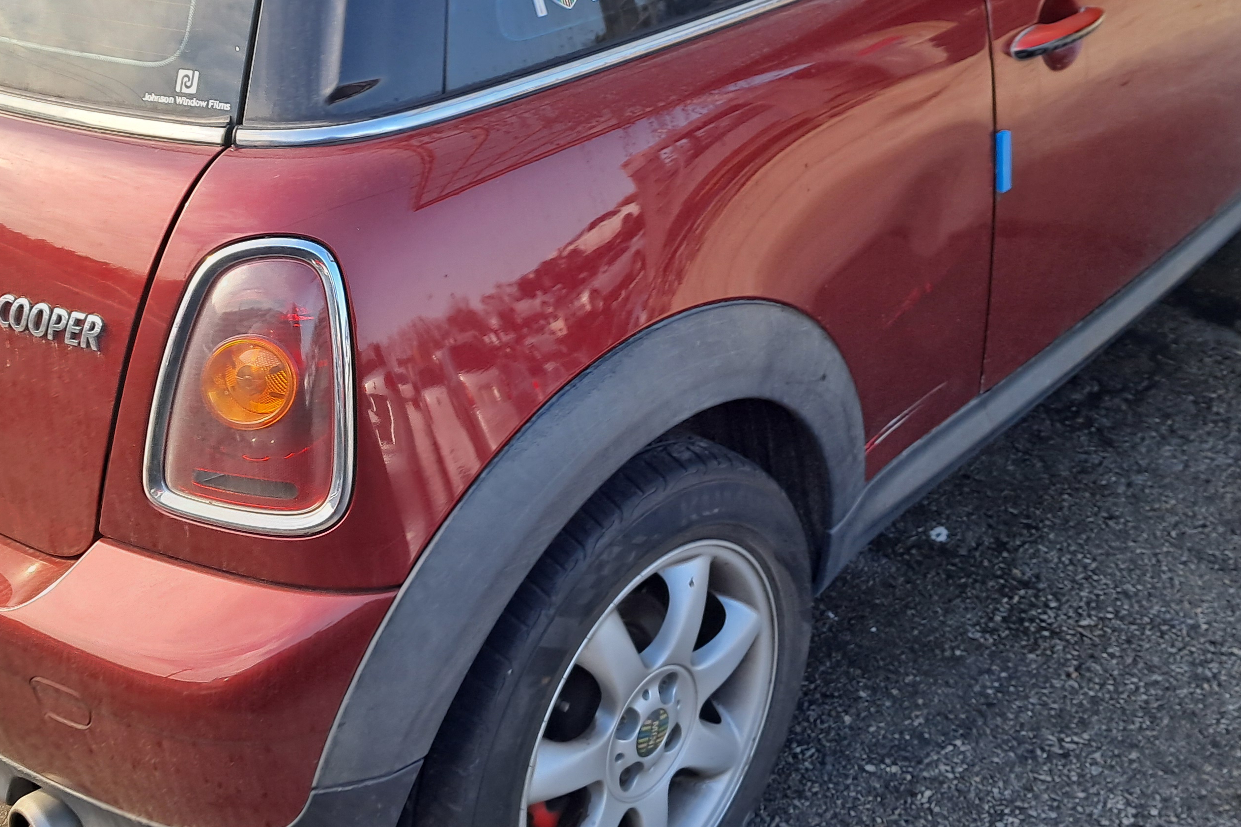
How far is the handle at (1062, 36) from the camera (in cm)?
200.6
